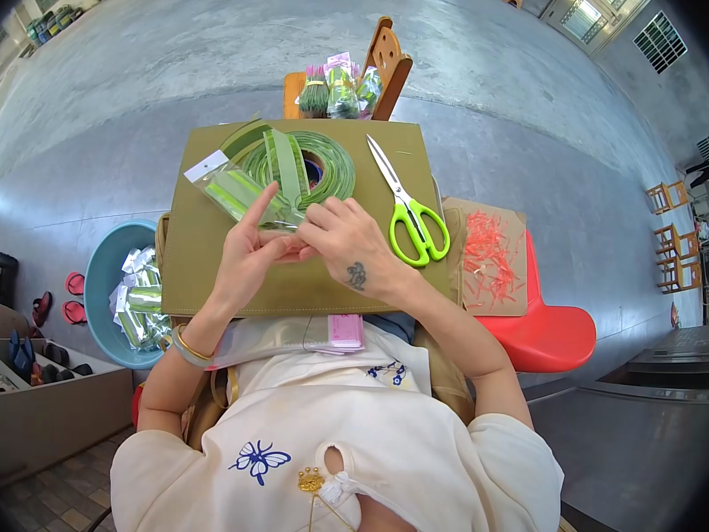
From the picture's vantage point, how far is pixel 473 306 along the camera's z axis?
2.071 ft

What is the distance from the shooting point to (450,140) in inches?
41.95

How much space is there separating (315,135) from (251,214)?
19.7 centimetres

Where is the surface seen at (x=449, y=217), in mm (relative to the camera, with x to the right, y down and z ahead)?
(168, -85, 456)

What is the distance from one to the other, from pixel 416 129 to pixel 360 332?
385mm

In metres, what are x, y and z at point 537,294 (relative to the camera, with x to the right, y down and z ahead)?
(0.526, 0.081, 0.653)

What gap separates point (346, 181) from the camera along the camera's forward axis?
37.1 centimetres

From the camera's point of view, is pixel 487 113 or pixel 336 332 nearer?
pixel 336 332

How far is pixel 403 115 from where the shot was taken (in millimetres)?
1096

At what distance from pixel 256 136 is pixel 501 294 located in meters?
0.660

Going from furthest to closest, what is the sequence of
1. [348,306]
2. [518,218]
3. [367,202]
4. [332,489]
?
1. [518,218]
2. [367,202]
3. [348,306]
4. [332,489]

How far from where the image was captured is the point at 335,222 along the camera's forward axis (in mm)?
263

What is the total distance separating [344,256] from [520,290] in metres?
0.608

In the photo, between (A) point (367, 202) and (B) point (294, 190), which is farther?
(A) point (367, 202)

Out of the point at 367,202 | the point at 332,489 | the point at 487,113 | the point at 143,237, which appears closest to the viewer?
the point at 332,489

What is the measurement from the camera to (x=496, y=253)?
646mm

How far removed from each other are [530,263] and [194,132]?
872 mm

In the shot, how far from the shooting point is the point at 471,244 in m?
0.633

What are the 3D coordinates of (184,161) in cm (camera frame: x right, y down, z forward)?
(-30.0, -18.7, 39.3)

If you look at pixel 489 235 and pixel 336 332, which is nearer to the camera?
pixel 336 332

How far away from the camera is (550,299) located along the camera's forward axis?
1.014 meters

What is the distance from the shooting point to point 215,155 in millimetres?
355

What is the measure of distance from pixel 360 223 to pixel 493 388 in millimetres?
248
